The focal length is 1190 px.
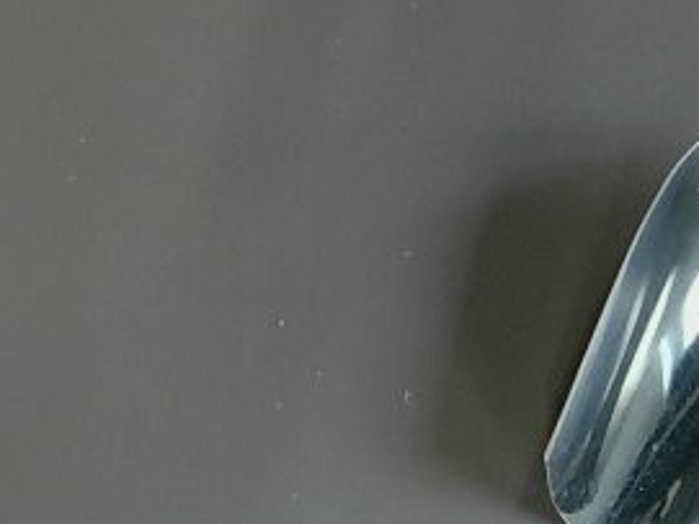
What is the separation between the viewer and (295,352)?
359 millimetres

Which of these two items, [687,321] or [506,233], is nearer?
[687,321]

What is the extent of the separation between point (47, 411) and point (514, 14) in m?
0.19

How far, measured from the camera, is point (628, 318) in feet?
1.10

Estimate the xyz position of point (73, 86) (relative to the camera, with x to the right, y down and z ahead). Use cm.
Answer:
(-8.5, -5.4, 36.4)

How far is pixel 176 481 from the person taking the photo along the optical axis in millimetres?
355

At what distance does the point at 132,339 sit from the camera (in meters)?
0.36

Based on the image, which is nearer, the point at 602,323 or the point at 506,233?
the point at 602,323

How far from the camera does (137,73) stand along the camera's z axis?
364mm

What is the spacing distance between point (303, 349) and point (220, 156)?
0.06 metres

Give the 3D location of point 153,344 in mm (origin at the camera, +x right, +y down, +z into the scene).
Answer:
(-59, 25, 358)

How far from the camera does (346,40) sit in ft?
1.20

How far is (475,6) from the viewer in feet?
1.21

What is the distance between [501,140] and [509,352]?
64 mm

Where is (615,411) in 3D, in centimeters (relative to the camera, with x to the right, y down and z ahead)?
(7.5, 4.2, 34.0)

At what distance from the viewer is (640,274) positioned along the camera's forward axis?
33.2 cm

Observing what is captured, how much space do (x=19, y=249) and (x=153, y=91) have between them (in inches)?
2.47

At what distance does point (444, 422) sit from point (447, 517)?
0.03 meters

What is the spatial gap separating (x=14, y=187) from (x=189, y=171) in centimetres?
5.4

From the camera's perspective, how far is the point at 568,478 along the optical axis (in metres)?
0.34
